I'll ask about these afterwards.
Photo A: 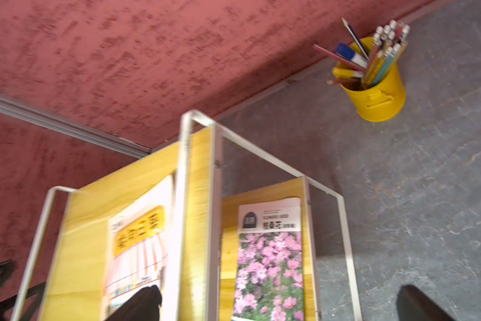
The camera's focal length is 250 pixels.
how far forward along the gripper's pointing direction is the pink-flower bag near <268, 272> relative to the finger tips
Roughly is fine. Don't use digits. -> eighteen centimetres
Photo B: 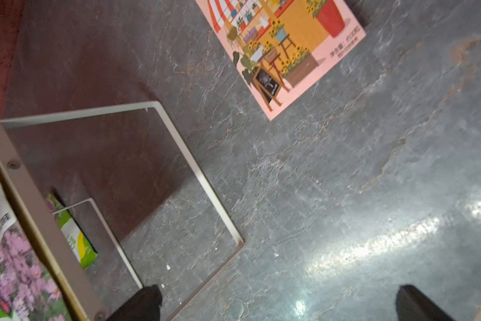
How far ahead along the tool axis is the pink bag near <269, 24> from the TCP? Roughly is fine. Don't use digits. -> twenty centimetres
